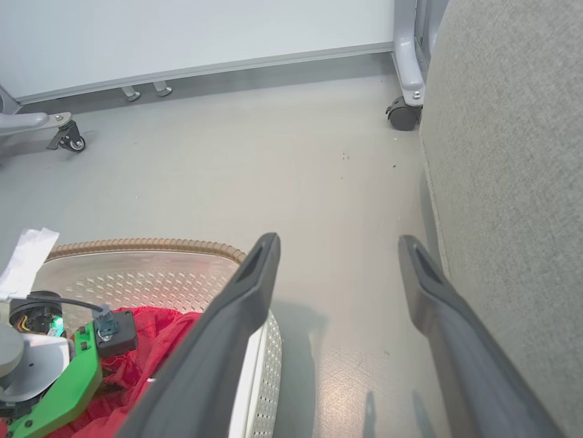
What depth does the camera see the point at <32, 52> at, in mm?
That's 685 millimetres.
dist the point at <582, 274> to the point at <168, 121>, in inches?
Estimated: 30.6 inches.
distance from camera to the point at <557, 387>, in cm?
The camera is 10.4 centimetres from the point at <557, 387>.
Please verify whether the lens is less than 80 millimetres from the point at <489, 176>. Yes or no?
No
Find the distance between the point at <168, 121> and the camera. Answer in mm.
That's 720 millimetres.
